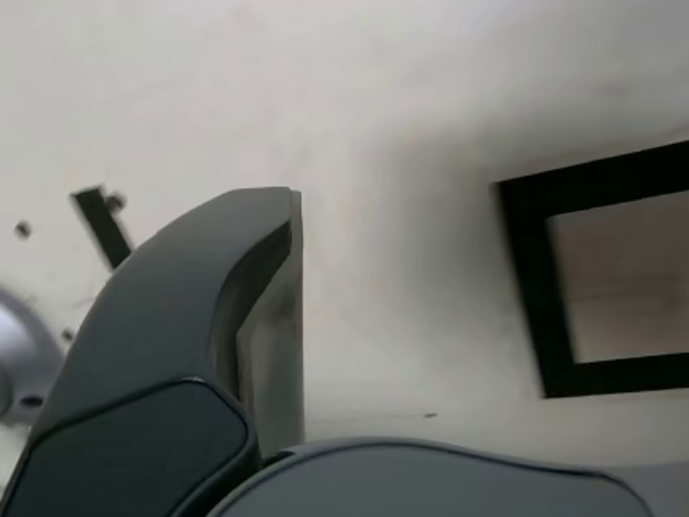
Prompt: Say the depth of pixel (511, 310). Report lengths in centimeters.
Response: 26.8 centimeters.

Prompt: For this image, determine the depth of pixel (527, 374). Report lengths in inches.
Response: 11.1 inches.

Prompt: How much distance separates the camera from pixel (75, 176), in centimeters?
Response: 28.3 centimeters.

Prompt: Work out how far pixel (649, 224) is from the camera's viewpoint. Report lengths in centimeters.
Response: 23.8 centimeters.

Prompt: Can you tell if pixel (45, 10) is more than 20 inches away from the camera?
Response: No.

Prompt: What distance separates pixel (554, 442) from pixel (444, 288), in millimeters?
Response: 95 millimeters.

